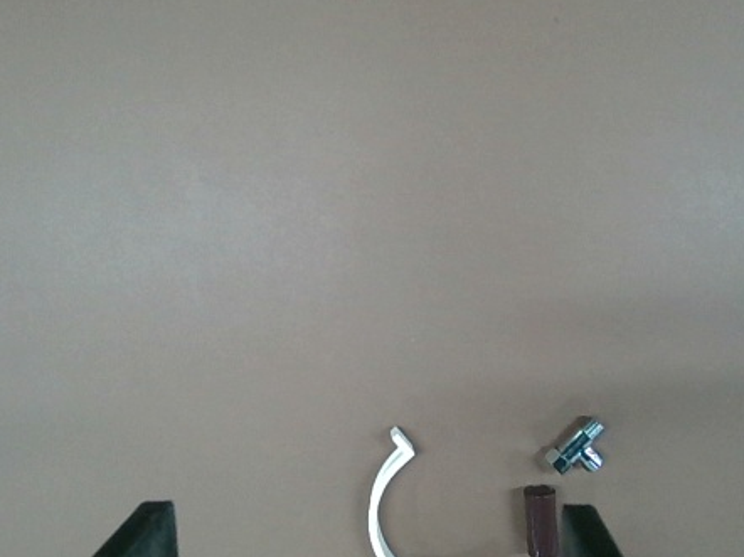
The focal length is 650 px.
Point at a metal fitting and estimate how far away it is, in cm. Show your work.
Location: (574, 448)
Opposite edges: (561, 472), (604, 427)
Apparent size = sqrt((604 - 561)^2 + (472 - 427)^2) = 62 px
Physical size ≈ 5.7 cm
Distance from the camera = focal length * physical size / apparent size = 650 * 5.7 / 62 = 59.8 cm
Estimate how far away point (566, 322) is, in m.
0.606
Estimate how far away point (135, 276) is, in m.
0.605
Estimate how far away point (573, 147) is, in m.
0.598
